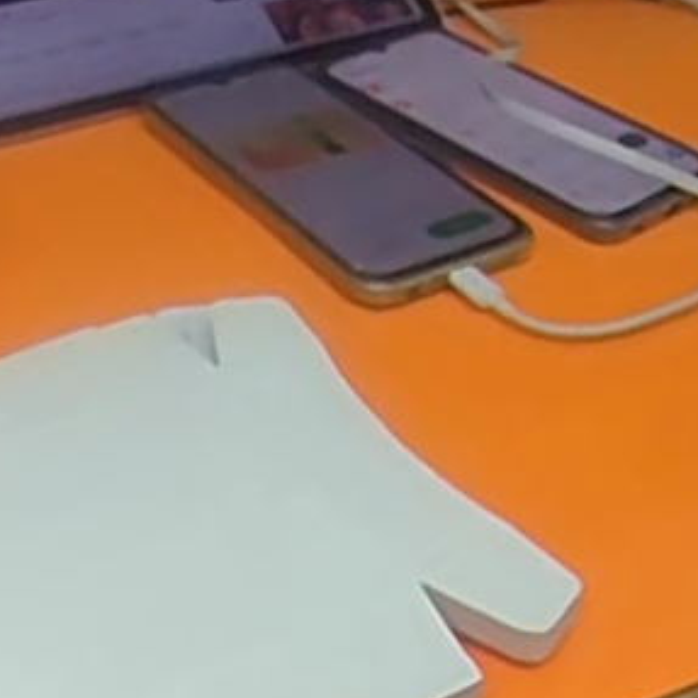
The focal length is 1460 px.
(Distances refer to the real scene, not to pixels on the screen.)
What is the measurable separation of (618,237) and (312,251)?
121 millimetres

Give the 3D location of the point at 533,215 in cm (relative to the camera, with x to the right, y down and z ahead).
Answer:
(7.0, -5.1, 55.8)

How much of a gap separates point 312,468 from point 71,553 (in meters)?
0.07

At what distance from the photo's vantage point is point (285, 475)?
0.41m

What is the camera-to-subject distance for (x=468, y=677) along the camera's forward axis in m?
0.36

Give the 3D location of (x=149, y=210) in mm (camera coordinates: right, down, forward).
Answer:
(-77, -54, 559)

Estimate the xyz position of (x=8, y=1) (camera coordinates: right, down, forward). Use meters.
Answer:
(-0.144, -0.148, 0.609)

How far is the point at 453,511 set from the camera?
0.41 meters

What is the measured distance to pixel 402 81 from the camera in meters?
0.62

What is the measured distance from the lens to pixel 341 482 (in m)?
0.41

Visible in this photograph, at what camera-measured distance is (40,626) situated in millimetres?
366

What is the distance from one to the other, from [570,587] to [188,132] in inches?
11.15

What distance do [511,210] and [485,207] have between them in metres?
0.01

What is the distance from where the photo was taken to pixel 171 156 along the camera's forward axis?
58.0 centimetres

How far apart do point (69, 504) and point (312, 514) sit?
0.07 metres

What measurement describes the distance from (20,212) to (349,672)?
0.894 ft

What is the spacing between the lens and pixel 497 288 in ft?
1.70

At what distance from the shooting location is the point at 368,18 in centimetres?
67.5
